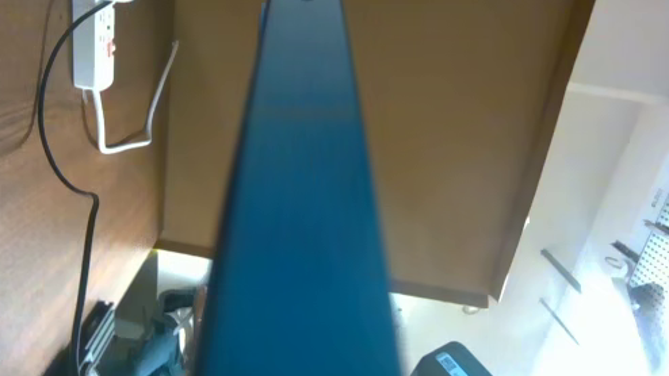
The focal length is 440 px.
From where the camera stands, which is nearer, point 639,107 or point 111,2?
point 111,2

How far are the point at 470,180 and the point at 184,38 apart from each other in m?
0.655

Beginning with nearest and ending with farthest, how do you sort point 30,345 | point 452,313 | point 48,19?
point 48,19
point 30,345
point 452,313

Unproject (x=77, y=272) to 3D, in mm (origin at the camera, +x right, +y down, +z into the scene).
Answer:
(-336, 111, 556)

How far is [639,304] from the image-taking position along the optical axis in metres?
2.381

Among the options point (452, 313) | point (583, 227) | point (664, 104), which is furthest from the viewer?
point (452, 313)

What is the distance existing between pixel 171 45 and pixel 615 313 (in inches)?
105.61

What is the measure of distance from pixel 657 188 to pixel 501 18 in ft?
6.910

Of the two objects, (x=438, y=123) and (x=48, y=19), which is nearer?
(x=48, y=19)

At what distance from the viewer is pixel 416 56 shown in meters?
0.858

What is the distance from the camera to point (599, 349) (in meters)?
2.601

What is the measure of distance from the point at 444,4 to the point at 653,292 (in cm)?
223.5

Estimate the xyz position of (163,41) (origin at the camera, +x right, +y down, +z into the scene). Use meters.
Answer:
(-0.313, -0.268, 0.774)

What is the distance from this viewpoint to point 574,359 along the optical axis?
2760 millimetres

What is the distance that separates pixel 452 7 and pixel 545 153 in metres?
0.351

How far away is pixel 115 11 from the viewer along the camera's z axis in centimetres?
55.5

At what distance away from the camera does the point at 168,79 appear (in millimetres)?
854

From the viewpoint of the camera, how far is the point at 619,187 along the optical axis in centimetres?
252.4

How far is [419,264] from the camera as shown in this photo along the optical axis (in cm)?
101.6

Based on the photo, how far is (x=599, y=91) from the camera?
7.587ft

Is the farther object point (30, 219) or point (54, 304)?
point (54, 304)

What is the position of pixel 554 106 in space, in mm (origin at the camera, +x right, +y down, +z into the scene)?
(435, -163, 893)

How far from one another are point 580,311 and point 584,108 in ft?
4.049
